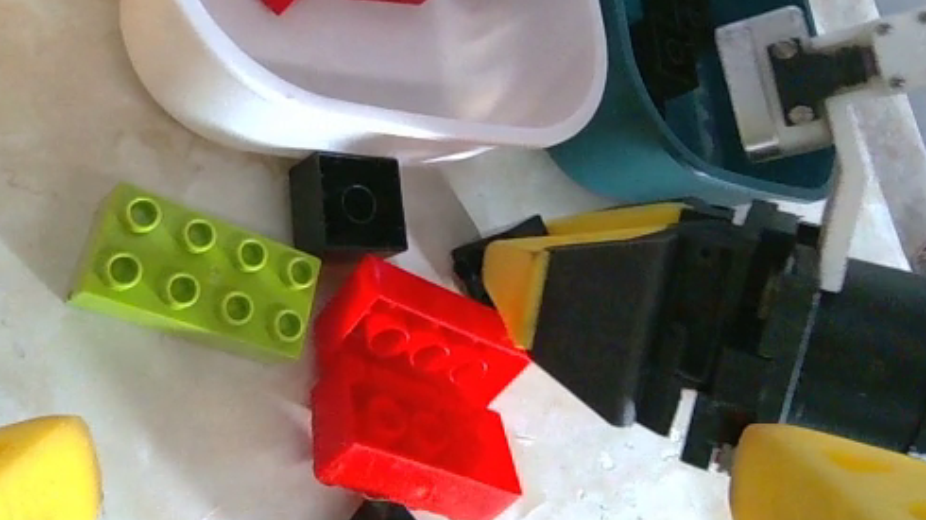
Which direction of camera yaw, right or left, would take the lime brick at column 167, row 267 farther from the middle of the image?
right
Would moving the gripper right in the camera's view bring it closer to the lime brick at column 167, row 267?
no
